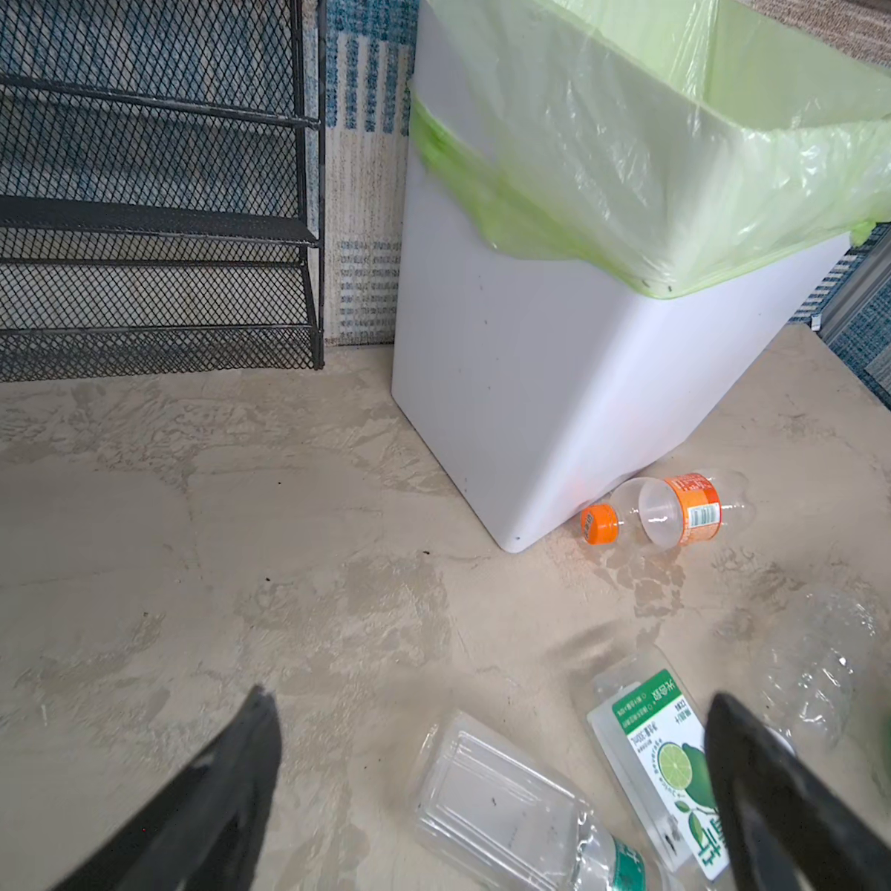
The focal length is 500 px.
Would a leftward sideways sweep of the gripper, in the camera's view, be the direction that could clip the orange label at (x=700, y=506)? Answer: no
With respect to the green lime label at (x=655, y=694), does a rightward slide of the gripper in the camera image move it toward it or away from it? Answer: toward it
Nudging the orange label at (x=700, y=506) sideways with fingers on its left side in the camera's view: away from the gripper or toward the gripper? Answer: away from the gripper
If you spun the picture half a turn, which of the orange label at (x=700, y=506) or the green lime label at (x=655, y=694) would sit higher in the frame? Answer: the green lime label
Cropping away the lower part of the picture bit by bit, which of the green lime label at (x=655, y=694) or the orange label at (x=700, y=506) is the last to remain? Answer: the orange label
